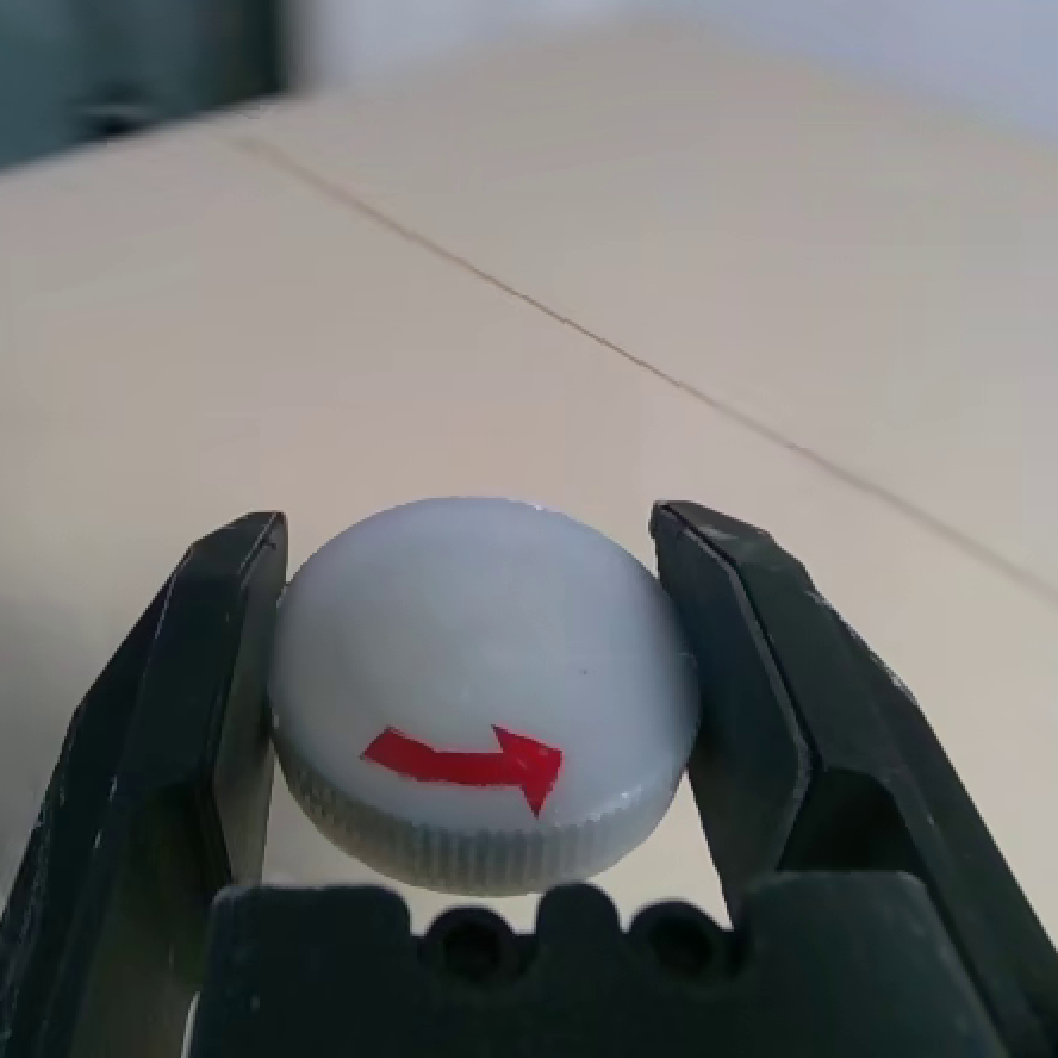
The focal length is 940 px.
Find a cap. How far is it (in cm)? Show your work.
Location: (482, 687)
Edges: (270, 698), (696, 698)
Size in the image = 696 - 270 = 426 px
Real size: about 4.9 cm
Depth = focal length * real size / size in the image = 940 * 4.9 / 426 = 10.8 cm
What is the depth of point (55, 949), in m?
0.068
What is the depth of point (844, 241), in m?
0.695
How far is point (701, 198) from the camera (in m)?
0.750
